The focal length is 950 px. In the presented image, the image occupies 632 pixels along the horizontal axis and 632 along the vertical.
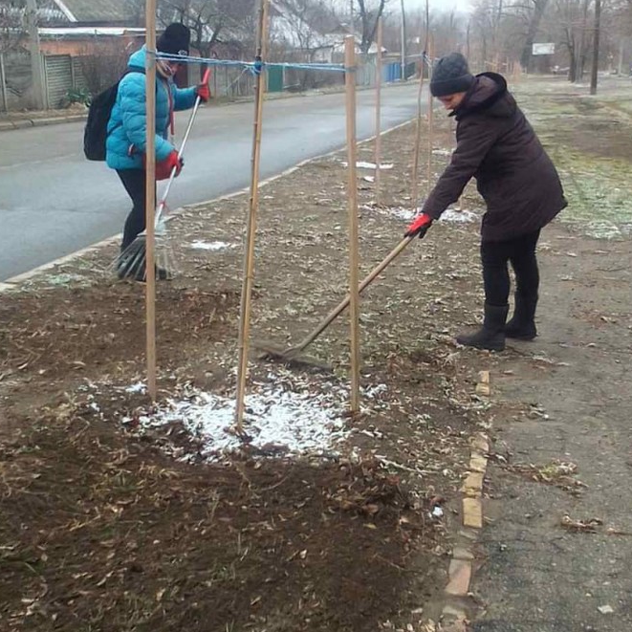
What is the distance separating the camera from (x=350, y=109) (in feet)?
13.7

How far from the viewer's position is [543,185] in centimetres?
564

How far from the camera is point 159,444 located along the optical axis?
4.03 metres

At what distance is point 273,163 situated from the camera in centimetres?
1583

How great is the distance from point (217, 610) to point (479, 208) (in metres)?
9.54

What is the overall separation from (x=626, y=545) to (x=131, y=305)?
362 centimetres

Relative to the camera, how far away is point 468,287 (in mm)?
7561

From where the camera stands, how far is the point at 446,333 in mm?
6258

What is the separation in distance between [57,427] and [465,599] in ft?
6.37

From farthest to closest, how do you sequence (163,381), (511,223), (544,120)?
1. (544,120)
2. (511,223)
3. (163,381)

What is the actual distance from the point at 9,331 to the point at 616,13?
34.4 meters

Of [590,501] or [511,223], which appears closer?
[590,501]

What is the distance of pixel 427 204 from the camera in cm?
510

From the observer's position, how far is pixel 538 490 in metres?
4.06

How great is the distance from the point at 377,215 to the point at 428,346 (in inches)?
185

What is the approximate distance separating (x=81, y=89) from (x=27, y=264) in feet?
78.9

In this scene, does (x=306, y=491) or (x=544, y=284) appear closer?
(x=306, y=491)

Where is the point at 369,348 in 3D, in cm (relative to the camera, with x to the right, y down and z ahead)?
(32, 20, 568)

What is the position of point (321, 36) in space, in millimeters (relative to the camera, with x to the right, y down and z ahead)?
(374, -19709, 68746)

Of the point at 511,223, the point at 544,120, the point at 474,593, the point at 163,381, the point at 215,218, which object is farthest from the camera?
the point at 544,120

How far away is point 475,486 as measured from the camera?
158 inches

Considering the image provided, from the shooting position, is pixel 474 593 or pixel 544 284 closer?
pixel 474 593

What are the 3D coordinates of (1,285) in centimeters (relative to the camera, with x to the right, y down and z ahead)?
(-221, -21, 664)
